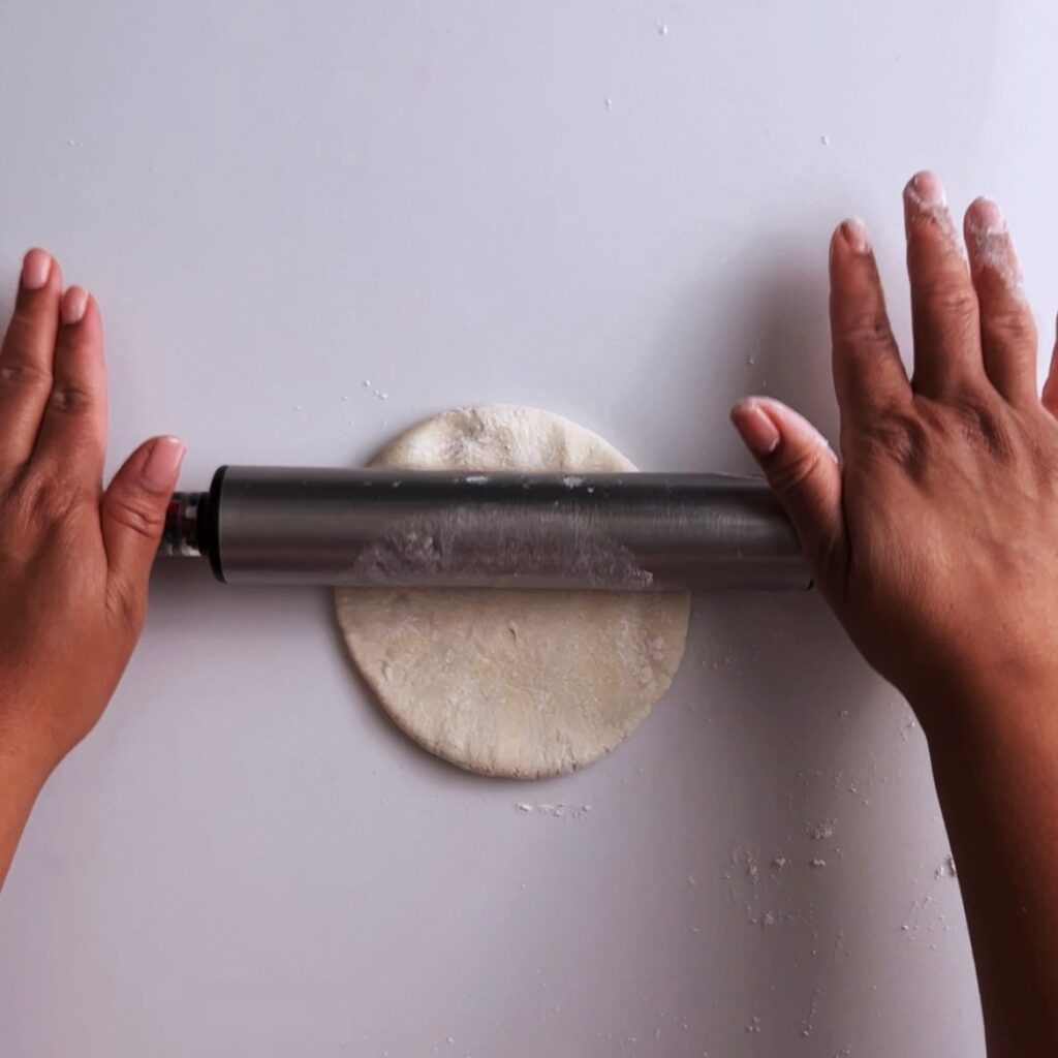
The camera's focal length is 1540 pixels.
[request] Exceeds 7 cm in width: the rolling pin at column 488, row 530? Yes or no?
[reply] No.
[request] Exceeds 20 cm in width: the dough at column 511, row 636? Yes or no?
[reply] No.
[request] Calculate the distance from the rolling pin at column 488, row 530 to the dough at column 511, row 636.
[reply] It comes to 5.0 cm.
